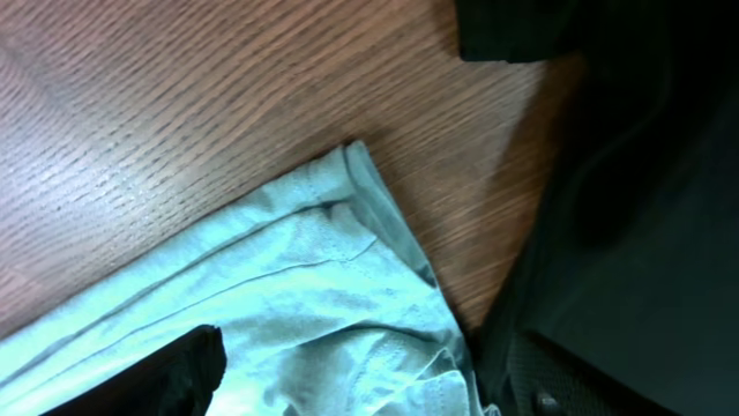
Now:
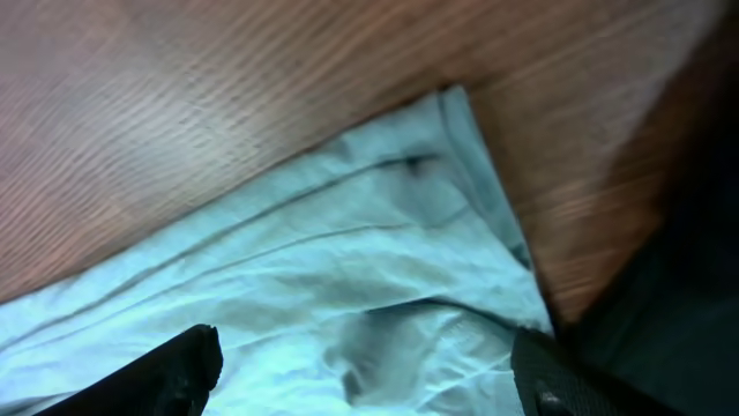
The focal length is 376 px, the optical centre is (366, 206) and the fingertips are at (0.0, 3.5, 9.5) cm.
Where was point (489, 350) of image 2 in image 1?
[412, 363]
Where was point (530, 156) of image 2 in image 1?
[423, 193]
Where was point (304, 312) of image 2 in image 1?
[240, 356]
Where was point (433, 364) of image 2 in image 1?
[366, 385]
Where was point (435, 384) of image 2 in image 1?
[371, 403]
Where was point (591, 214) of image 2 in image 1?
[477, 234]
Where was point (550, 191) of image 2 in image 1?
[442, 219]
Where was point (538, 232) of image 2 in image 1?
[438, 254]
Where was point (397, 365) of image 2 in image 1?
[334, 392]
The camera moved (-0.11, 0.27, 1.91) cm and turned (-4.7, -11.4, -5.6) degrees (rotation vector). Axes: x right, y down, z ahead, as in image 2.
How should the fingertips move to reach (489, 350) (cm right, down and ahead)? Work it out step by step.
Same point in image 1: (412, 363)
Lens distortion: small, but the point shifts too little to triangulate reliably
Depth by eye: about 16.4 cm
Right of the camera = (x - centre x) * depth / focal length = (489 - 366) * 16.4 / 376 = 5.4 cm
Down from the camera = (y - centre y) * depth / focal length = (350 - 206) * 16.4 / 376 = 6.3 cm
Offset = (right, down, depth) - fingertips = (5.4, 6.3, 16.4) - (0.0, 3.5, 9.5) = (5.4, 2.8, 6.9) cm
Would the fingertips close on that exact spot? no
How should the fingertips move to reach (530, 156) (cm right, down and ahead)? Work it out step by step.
Same point in image 1: (423, 193)
Lens distortion: small
Corrected for the turn = (423, 193) rotated by (4.7, 11.4, 5.6) degrees = (506, 170)
Parallax in x = 506 - 530 = -24 px
Pixels from centre = 506 - 366 = 140 px
Depth = (focal length * move right - pixels from centre * move ahead) / parallax = (376 * (-0.11) - 140 * 1.91) / (-24) = (-41.36 - 267.4) / (-24) = -308.76 / (-24) = 12.9 cm
Right of the camera = (x - centre x) * depth / focal length = (530 - 366) * 12.9 / 376 = 5.6 cm
Down from the camera = (y - centre y) * depth / focal length = (156 - 206) * 12.9 / 376 = -1.7 cm
Offset = (right, down, depth) - fingertips = (5.6, -1.7, 12.9) - (0.0, 3.5, 9.5) = (5.6, -5.2, 3.4) cm
Would the fingertips close on that exact spot? no
